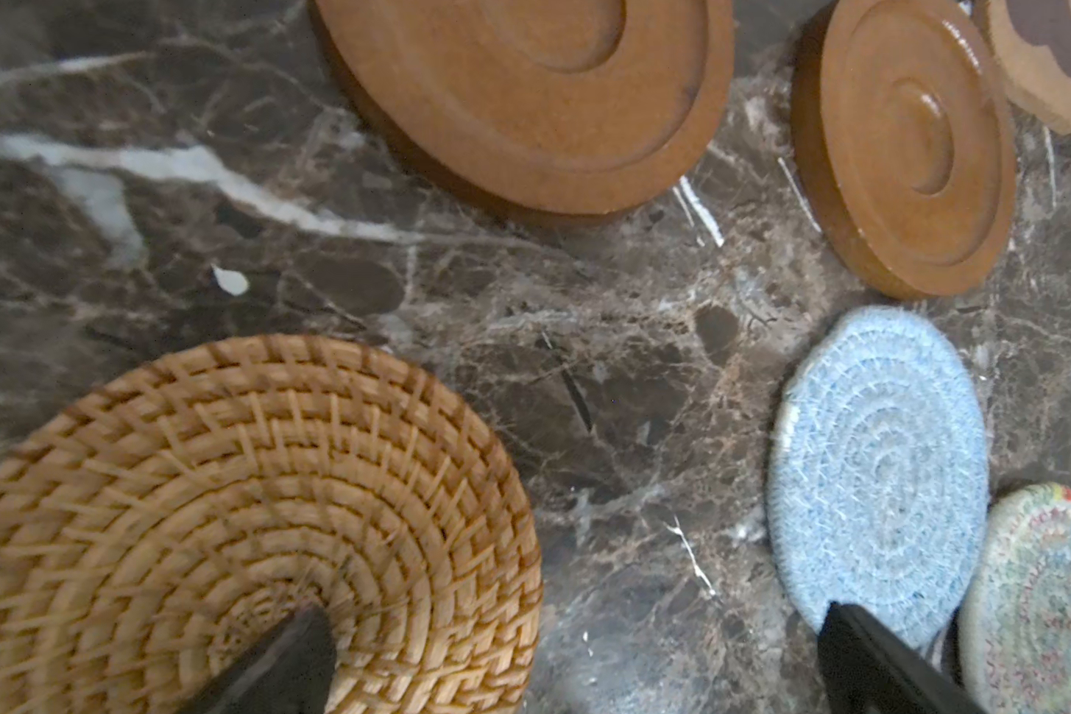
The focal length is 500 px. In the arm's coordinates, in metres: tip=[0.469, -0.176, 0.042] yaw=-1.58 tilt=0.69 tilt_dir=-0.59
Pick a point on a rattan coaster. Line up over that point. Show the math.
Rattan coaster: at (221, 523)
Going straight down, the gripper lands at: (532, 596)
Error right in the image ≈ -0.060 m
Error up in the image ≈ 0.021 m
Image right, in the arm's axes = (cos(yaw), sin(yaw)) = (cos(-1.58), sin(-1.58)) = (-0.009, -1.000)
Image up, in the arm's axes = (-sin(yaw), cos(yaw)) = (1.000, -0.009)
Move = error right × image right + error up × image up = -0.060 × (-0.009, -1.000) + 0.021 × (1.000, -0.009) = (0.022, 0.060) m
Goal = tip + move = (0.469, -0.176) + (0.022, 0.060) = (0.491, -0.116) m
Length of the move = √(0.022² + 0.060²) = 0.064 m
Already lined up (within 0.02 m)? 0.064 ≥ 0.02, so no
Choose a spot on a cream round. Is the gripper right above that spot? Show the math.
Cream round: at (1038, 623)
Going straight down, the gripper lands at: (532, 596)
Error right in the image ≈ 0.213 m
Error up in the image ≈ -0.042 m
Image right, in the arm's axes = (cos(yaw), sin(yaw)) = (cos(-1.58), sin(-1.58)) = (-0.009, -1.000)
Image up, in the arm's axes = (-sin(yaw), cos(yaw)) = (1.000, -0.009)
Move = error right × image right + error up × image up = 0.213 × (-0.009, -1.000) + (-0.042) × (1.000, -0.009) = (-0.044, -0.213) m
Goal = tip + move = (0.469, -0.176) + (-0.044, -0.213) = (0.425, -0.389) m
Length of the move = √((-0.044)² + (-0.213)²) = 0.217 m
Lined up (within 0.02 m)? 0.217 ≥ 0.02, so no
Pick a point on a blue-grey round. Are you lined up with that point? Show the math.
Blue-grey round: at (879, 469)
Going straight down, the gripper lands at: (532, 596)
Error right in the image ≈ 0.119 m
Error up in the image ≈ 0.020 m
Image right, in the arm's axes = (cos(yaw), sin(yaw)) = (cos(-1.58), sin(-1.58)) = (-0.009, -1.000)
Image up, in the arm's axes = (-sin(yaw), cos(yaw)) = (1.000, -0.009)
Move = error right × image right + error up × image up = 0.119 × (-0.009, -1.000) + 0.020 × (1.000, -0.009) = (0.019, -0.119) m
Goal = tip + move = (0.469, -0.176) + (0.019, -0.119) = (0.488, -0.295) m
Length of the move = √(0.019² + (-0.119)²) = 0.121 m
Lined up (within 0.02 m)? 0.121 ≥ 0.02, so no
